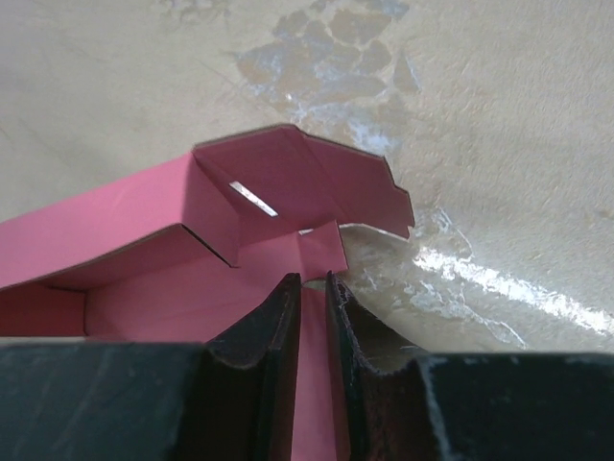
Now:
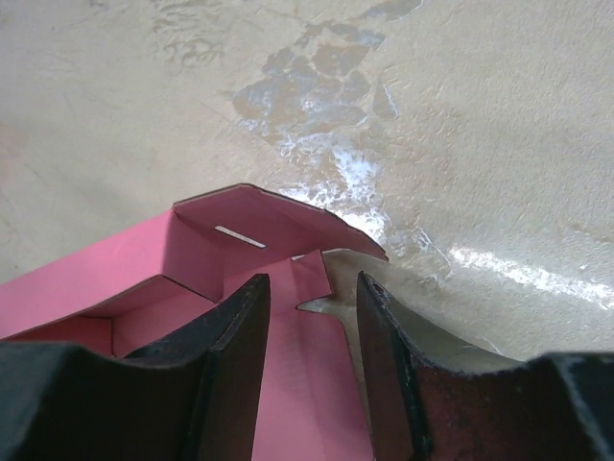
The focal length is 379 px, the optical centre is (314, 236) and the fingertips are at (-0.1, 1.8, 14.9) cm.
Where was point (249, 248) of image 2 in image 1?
[261, 215]
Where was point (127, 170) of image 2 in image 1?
[110, 130]
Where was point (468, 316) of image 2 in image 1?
[488, 301]
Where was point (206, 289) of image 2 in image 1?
[224, 251]
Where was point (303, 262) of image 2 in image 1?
[313, 236]
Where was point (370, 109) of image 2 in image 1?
[391, 81]
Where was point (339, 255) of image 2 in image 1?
[351, 232]
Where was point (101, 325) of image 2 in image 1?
[72, 299]
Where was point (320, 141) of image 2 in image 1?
[335, 111]
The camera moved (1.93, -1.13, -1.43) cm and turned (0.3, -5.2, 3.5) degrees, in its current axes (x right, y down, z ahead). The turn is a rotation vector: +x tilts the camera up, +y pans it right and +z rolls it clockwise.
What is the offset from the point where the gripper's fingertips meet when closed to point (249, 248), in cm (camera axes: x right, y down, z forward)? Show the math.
Match in image 1: (261, 215)
Lens distortion: small
Without the rotation = (261, 215) rotated by (-0.3, 5.2, -3.5) degrees = (295, 219)
Disparity in x = 295 - 249 = 46 px
Pixels from centre = 295 - 314 = -19 px
Depth = (focal length * move right - pixels from centre * move ahead) / disparity = (379 * 1.93 - (-19) * (-1.43)) / 46 = (731.47 - 27.17) / 46 = 704.3 / 46 = 15.3 cm
Right of the camera = (x - centre x) * depth / focal length = (249 - 314) * 15.3 / 379 = -2.6 cm
Down from the camera = (y - centre y) * depth / focal length = (248 - 236) * 15.3 / 379 = 0.5 cm
Offset = (right, down, depth) - fingertips = (-2.6, 0.5, 15.3) - (-0.1, 1.8, 14.9) = (-2.5, -1.3, 0.4) cm
Between the fingers? maybe
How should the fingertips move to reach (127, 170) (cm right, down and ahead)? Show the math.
Match in image 1: (110, 130)
Lens distortion: small
Without the rotation = (110, 130) rotated by (-0.3, 5.2, -3.5) degrees = (147, 148)
Disparity in y = 148 - 170 = -22 px
Pixels from centre = 148 - 236 = -88 px
Depth = (focal length * move down - pixels from centre * move ahead) / disparity = (379 * (-1.13) - (-88) * (-1.43)) / (-22) = (-428.27 - 125.84) / (-22) = -554.11 / (-22) = 25.2 cm
Right of the camera ≈ -12.6 cm
Down from the camera ≈ -4.4 cm
Offset = (right, down, depth) - fingertips = (-12.6, -4.4, 25.2) - (-0.1, 1.8, 14.9) = (-12.5, -6.2, 10.3) cm
Between the fingers? no
